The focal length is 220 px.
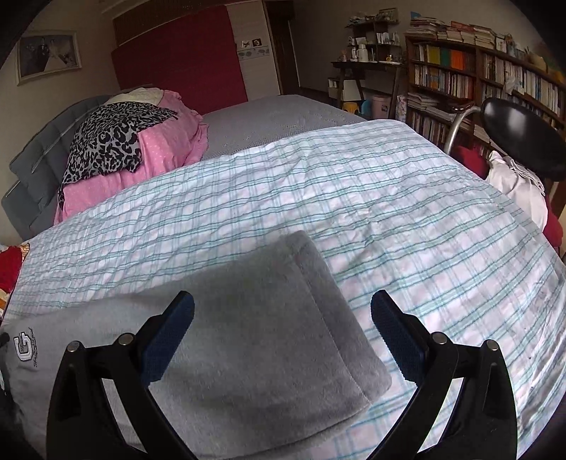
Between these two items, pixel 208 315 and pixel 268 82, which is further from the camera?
pixel 268 82

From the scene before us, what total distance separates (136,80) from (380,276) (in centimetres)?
369.1

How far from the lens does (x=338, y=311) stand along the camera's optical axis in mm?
142

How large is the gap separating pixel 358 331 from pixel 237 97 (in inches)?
130.89

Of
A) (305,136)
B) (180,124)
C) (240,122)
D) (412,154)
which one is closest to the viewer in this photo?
(412,154)

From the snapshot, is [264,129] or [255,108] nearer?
[264,129]

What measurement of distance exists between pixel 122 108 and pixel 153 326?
134.7cm

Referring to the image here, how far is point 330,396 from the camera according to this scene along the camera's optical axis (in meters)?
0.121

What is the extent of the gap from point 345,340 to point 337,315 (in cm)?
2.0

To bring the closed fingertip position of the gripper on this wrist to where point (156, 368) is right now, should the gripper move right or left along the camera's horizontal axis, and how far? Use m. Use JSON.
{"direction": "left", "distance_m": 0.047}

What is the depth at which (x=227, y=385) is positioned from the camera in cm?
14.0

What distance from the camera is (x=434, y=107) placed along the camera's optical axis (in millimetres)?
1444

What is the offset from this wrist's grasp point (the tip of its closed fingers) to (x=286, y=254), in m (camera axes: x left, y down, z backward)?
(-0.003, -0.017, -0.055)

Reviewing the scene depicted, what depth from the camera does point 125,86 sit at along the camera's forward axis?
206.8 centimetres

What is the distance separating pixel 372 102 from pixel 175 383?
9.625 feet

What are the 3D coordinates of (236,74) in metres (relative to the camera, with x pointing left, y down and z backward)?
(0.631, -2.249, -2.476)

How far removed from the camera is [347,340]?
0.132 m

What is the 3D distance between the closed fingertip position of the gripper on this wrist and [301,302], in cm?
3.1

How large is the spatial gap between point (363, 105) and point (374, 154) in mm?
2791

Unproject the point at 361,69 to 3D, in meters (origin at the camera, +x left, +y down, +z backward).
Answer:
(-1.182, -2.367, -2.361)

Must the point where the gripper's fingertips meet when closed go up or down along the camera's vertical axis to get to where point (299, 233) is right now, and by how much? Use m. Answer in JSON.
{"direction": "up", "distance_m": 0.035}

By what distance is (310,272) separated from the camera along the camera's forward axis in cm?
16.3

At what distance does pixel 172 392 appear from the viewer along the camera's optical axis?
0.444ft

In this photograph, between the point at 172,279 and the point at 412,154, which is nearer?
the point at 172,279

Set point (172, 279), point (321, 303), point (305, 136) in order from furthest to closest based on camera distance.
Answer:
point (305, 136), point (172, 279), point (321, 303)

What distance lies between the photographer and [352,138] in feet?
1.356

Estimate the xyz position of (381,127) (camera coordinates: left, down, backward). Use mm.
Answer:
(-237, -243, -429)
